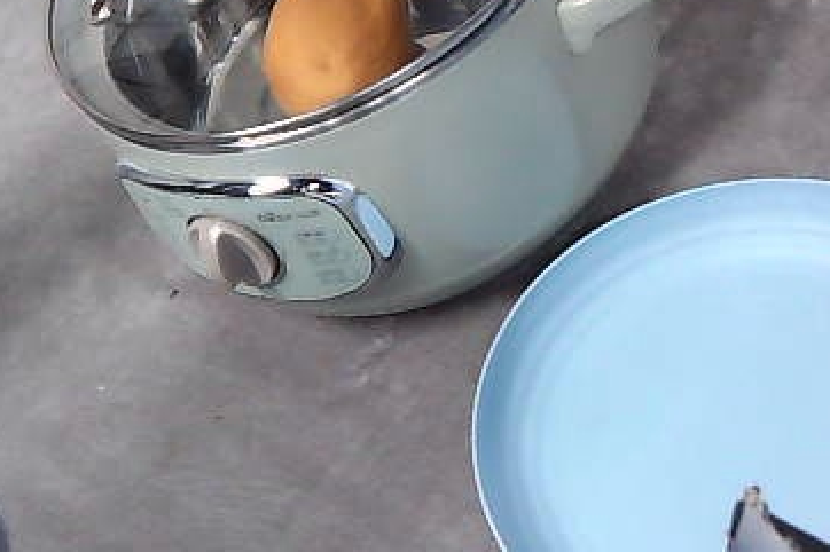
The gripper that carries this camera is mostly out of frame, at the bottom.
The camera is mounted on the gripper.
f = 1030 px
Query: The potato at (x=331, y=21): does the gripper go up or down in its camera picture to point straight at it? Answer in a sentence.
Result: In image space, the end effector points at the potato at (x=331, y=21) after moving up.
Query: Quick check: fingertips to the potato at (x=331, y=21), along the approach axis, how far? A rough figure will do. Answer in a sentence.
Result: The approach depth from the fingertips to the potato at (x=331, y=21) is about 34 centimeters.
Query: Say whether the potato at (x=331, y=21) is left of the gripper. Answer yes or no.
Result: yes
